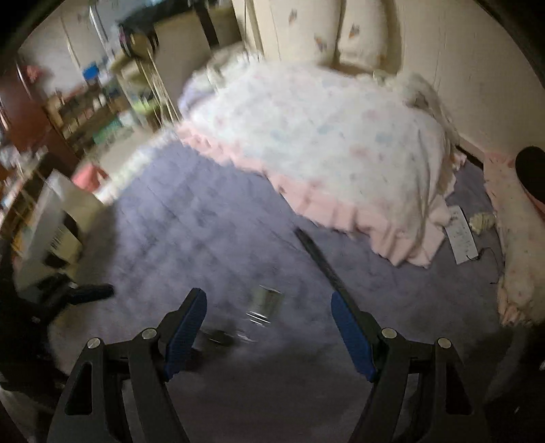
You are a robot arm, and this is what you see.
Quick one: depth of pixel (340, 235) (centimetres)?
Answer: Roughly 28.5 cm.
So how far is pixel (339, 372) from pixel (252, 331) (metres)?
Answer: Around 0.119 m, point to point.
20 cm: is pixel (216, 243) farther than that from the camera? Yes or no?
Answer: Yes.
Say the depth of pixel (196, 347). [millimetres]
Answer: Roughly 237 mm from the viewpoint.
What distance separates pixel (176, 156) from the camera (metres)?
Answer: 0.458 m from the camera.
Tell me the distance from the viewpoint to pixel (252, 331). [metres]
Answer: Maybe 0.242 m.
